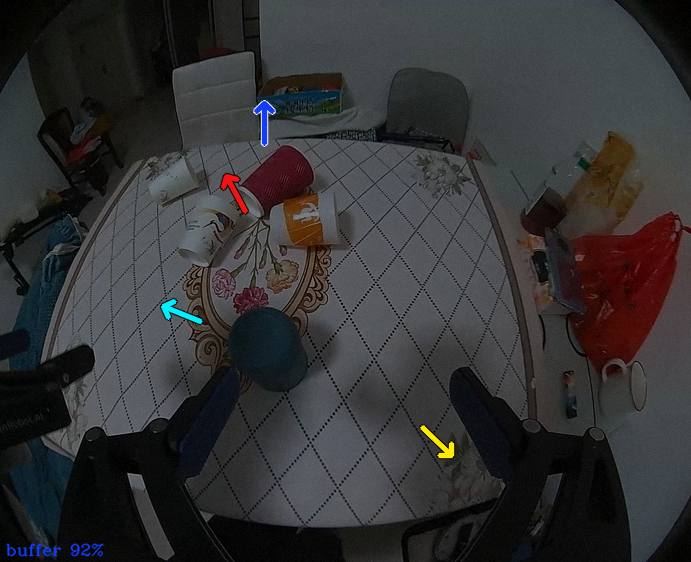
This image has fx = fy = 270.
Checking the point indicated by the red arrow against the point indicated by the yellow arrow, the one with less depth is the point indicated by the yellow arrow.
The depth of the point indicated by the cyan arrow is 11.8 inches.
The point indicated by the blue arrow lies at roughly 31.7 inches from the camera.
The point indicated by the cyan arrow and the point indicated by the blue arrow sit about 35.8 inches from each other.
